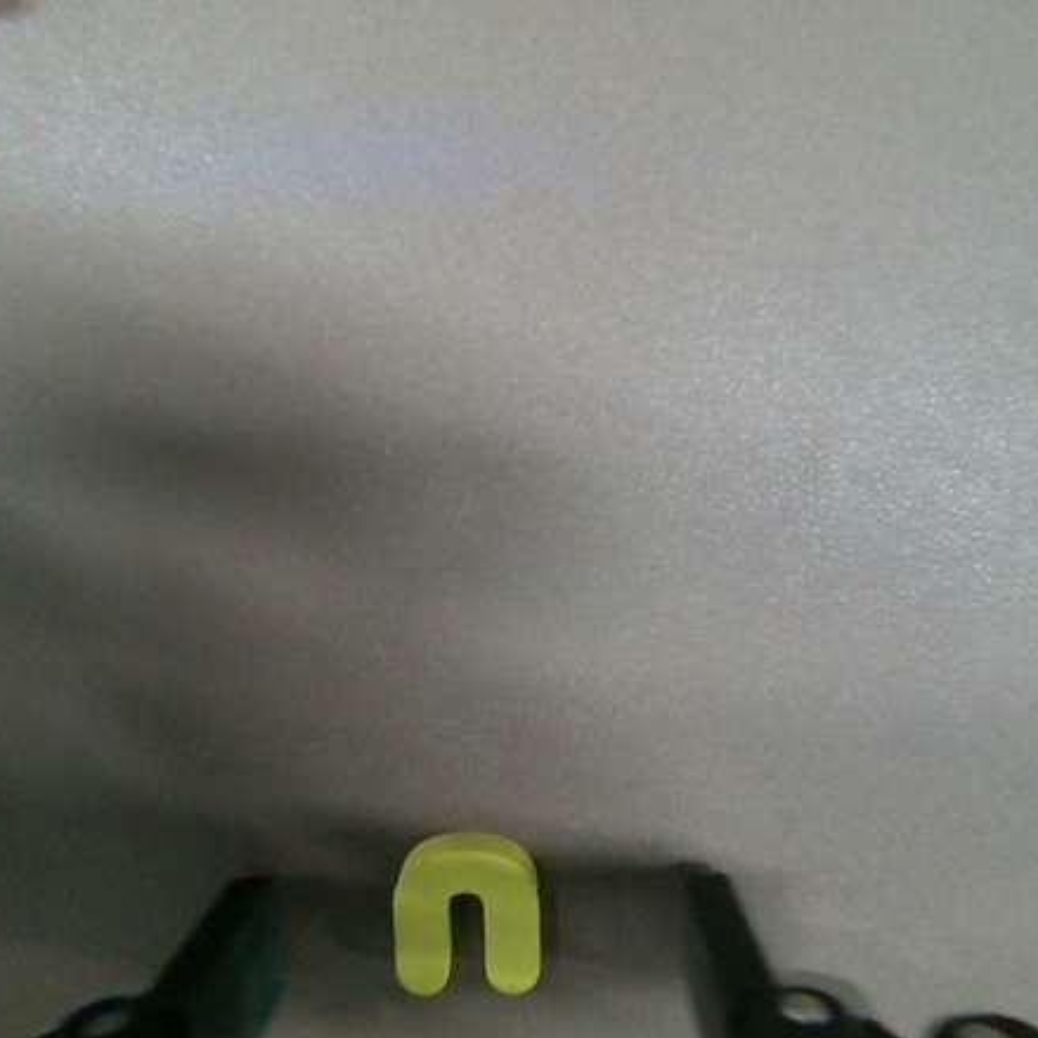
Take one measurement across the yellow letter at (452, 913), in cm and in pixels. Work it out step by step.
Real span ≈ 2.3 cm
Edges: (393, 913), (540, 913)
Span in pixels = 540 - 393 = 147 px
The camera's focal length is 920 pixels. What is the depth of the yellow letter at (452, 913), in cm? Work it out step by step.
Distance from the camera = focal length × real span / span in pixels = 920 × 2.3 / 147 = 14.4 cm
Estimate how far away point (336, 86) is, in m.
0.136
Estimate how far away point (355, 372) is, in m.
0.141
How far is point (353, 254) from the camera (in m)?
0.139
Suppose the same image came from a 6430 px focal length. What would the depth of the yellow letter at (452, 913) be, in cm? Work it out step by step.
Distance from the camera = focal length × real span / span in pixels = 6430 × 2.3 / 147 = 100.6 cm
